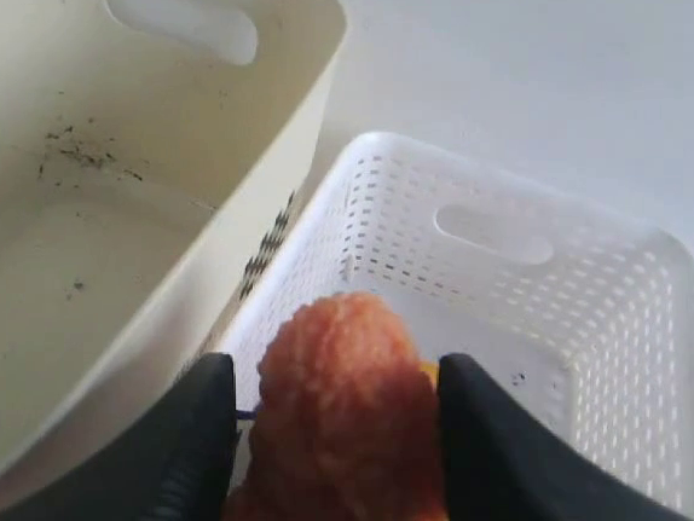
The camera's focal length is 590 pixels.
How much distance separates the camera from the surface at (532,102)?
9 in

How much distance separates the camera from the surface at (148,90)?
12 in

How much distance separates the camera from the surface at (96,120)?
12 in

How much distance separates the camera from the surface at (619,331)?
10 in

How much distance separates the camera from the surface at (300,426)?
4 in

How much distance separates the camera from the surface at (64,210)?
12 in

